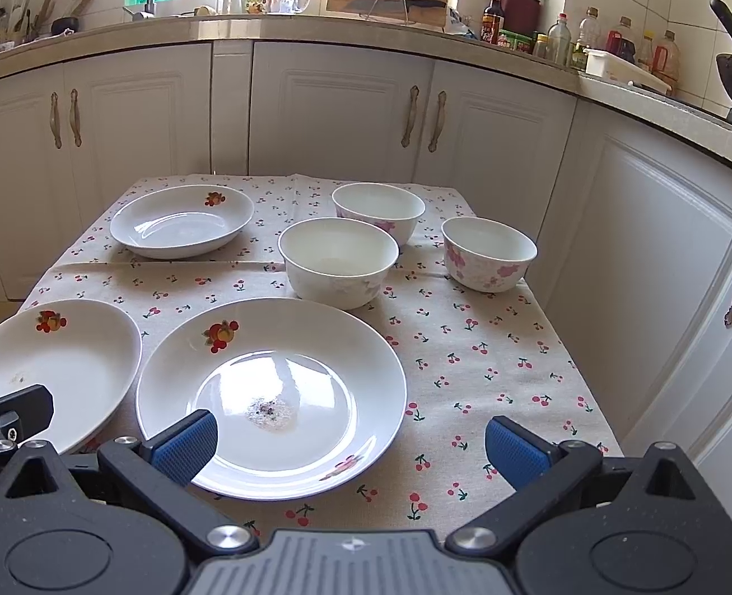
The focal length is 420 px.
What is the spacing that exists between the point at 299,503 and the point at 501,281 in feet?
0.973

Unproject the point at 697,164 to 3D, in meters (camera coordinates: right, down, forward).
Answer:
(0.568, -0.237, 0.520)

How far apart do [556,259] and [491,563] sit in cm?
107.0

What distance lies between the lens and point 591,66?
2.789 feet

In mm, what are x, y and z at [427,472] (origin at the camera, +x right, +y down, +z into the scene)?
(41, 114, 254)

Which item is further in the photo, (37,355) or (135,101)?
(135,101)

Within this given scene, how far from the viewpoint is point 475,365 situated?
348 mm

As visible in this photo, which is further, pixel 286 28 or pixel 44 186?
pixel 44 186

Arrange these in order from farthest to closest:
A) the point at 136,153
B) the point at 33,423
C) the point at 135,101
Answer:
the point at 136,153
the point at 135,101
the point at 33,423

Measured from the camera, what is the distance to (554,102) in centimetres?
85.6

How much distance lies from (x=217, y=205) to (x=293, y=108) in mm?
412

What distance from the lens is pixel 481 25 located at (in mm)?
1100

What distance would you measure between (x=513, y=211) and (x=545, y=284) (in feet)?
0.702

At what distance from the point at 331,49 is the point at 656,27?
1063 millimetres

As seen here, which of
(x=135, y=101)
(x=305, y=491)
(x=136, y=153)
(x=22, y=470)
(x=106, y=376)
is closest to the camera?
(x=22, y=470)

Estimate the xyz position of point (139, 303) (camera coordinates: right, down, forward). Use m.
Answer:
(-0.221, 0.003, 0.367)

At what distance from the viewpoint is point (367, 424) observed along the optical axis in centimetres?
26.6

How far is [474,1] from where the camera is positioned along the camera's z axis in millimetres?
1074

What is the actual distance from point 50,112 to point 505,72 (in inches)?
41.16

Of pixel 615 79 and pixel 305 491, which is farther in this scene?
pixel 615 79

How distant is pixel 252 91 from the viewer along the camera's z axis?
0.791 meters

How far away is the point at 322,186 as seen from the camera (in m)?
0.657

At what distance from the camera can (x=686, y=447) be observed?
515mm
